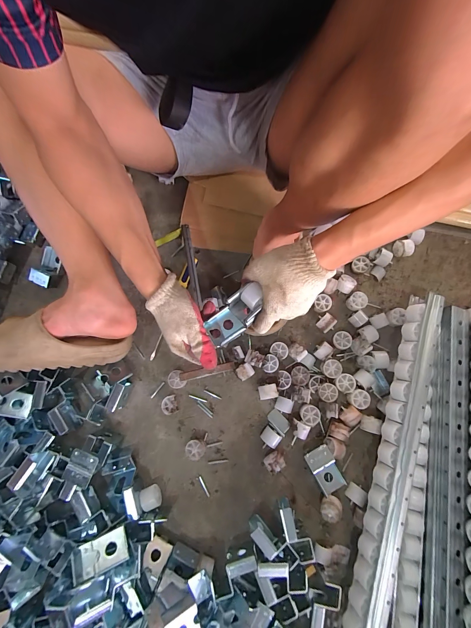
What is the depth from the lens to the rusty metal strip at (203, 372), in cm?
50.1
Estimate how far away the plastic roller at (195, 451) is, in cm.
48.6
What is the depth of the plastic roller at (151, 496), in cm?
47.1
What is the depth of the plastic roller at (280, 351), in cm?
53.1
